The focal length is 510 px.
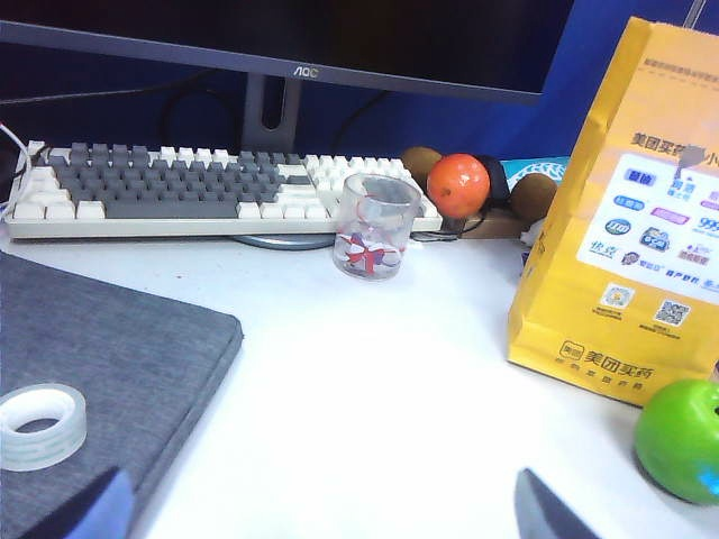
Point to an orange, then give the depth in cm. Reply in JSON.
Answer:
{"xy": [457, 185], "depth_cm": 61.4}

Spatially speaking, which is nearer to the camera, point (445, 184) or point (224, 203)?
point (224, 203)

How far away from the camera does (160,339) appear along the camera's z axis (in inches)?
14.12

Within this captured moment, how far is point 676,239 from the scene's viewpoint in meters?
0.36

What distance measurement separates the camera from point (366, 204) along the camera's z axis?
0.49 meters

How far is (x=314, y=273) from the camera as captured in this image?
52.1 centimetres

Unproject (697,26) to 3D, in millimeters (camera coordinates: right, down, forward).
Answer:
(548, -409, 850)

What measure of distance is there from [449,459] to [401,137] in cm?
50.4

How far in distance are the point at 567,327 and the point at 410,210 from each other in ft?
0.60

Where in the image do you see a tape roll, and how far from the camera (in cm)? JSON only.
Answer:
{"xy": [41, 425], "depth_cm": 27.6}

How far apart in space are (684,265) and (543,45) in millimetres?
351

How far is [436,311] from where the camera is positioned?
0.50 m

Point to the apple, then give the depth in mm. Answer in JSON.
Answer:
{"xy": [679, 438], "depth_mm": 339}

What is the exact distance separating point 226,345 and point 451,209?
35.3 cm

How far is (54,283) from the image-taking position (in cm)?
38.6

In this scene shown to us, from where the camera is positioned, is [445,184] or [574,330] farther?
[445,184]

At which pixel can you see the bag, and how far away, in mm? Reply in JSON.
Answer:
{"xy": [628, 225], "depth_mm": 367}

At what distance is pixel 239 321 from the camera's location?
40.1 cm

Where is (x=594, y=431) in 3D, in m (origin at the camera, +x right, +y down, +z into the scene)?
(0.177, 0.126, 0.401)

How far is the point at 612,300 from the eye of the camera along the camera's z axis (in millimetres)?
393
